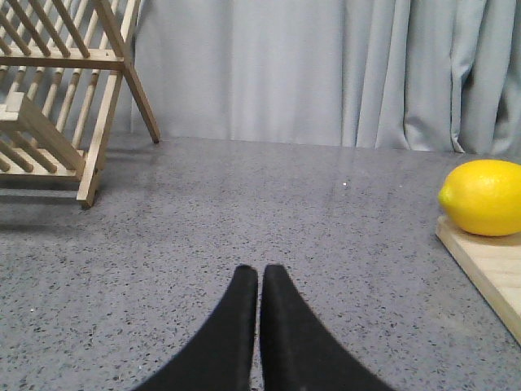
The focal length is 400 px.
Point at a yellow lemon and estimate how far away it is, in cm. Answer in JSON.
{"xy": [480, 195], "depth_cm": 31.6}
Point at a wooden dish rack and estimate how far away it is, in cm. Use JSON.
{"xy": [57, 64], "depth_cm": 47.7}
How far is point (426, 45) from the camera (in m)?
0.631
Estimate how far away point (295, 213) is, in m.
0.421
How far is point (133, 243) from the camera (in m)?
0.349
